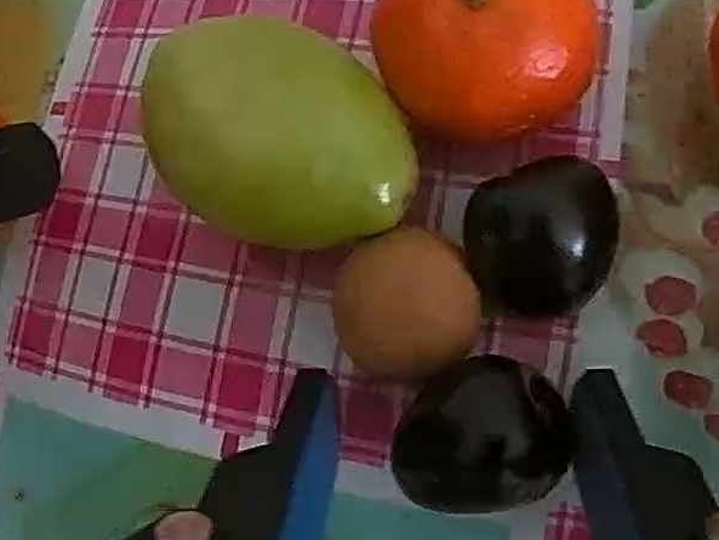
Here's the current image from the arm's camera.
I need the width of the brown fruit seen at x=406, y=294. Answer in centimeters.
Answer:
2.4
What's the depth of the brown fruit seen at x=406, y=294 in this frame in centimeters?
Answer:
11.9
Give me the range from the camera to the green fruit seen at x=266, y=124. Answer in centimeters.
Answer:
11.7
